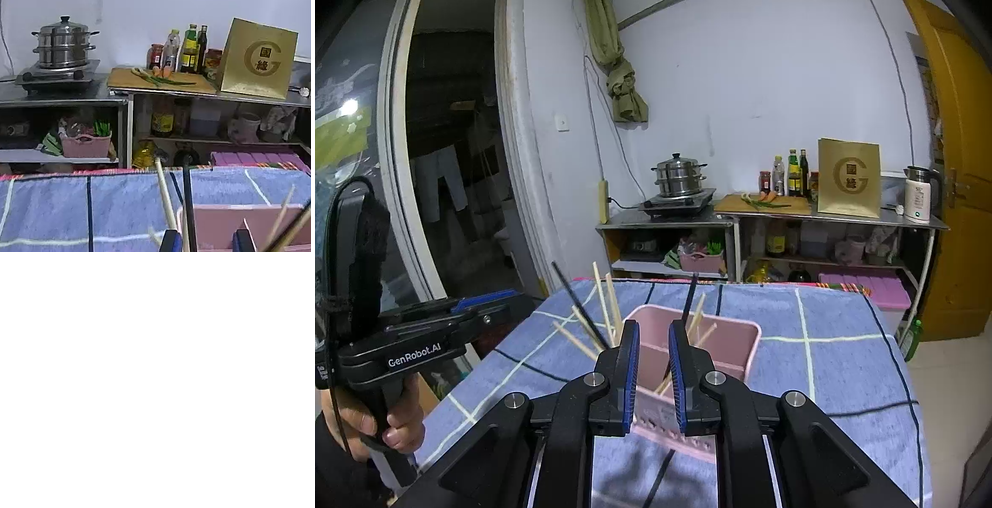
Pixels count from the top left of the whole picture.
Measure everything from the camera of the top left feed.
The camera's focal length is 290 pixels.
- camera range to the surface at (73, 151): 1206mm.
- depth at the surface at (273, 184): 561mm.
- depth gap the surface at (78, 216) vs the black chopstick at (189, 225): 225mm.
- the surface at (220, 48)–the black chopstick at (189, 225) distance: 1451mm.
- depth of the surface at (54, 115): 1283mm.
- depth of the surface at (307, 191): 542mm.
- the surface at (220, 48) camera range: 1543mm.
